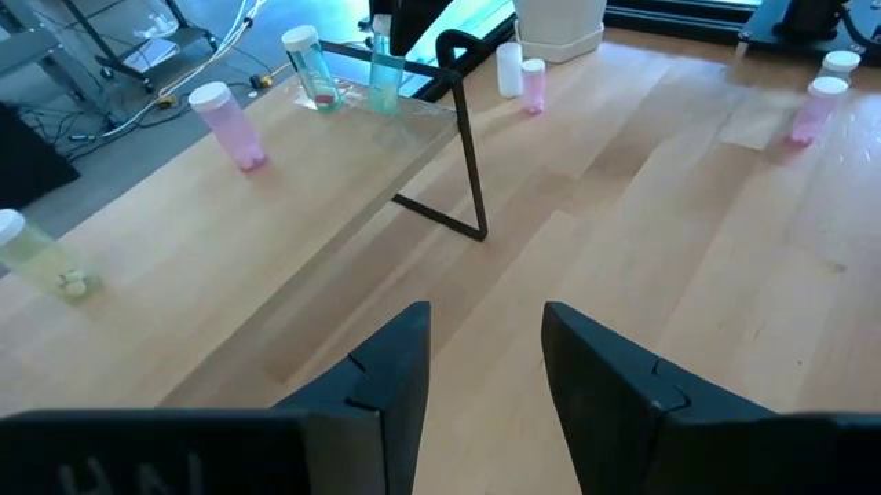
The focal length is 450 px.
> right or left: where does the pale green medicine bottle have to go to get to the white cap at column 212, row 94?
Right
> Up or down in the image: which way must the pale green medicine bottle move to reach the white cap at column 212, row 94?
Up
